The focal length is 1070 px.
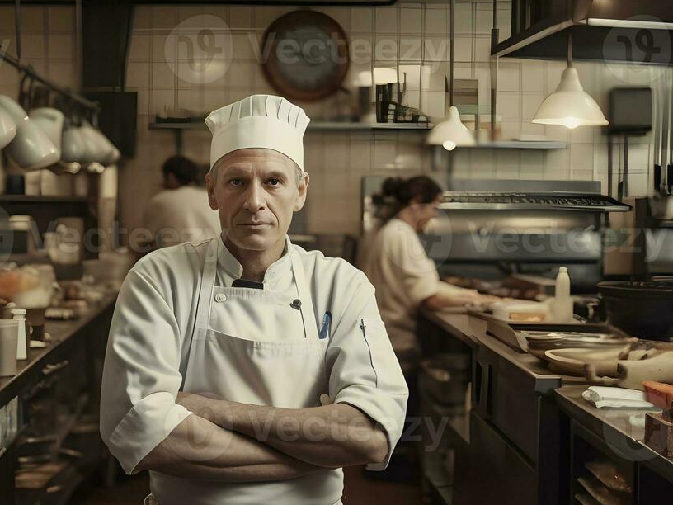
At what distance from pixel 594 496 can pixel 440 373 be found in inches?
113

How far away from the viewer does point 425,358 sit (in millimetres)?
6785

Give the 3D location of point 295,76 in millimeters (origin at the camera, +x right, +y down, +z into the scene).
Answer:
(-324, -1389, 8468)

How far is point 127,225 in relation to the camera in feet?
27.7

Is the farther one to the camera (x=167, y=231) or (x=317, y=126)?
(x=317, y=126)

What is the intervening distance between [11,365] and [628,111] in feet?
19.9

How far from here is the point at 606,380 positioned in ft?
12.0

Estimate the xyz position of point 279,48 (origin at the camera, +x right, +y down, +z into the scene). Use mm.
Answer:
(-454, -1610, 8461)

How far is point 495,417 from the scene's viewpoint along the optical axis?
4611 mm

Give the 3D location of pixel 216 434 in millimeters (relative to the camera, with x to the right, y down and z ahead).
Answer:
(-244, 369, 2160)

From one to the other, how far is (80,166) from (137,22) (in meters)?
2.41

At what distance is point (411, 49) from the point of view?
863cm

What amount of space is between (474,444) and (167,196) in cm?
286

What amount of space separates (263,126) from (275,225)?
21 cm

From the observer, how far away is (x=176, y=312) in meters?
2.31

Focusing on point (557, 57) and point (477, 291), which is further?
point (477, 291)

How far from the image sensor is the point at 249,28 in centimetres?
848

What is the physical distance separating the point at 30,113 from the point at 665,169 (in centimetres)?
550

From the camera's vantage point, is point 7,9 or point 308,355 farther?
point 7,9

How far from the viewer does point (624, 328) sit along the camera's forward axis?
4.27 metres

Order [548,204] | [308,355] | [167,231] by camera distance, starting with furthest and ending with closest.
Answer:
[548,204]
[167,231]
[308,355]

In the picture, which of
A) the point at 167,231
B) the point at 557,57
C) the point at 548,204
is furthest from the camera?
the point at 548,204

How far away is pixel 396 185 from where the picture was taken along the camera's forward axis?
7.94 m
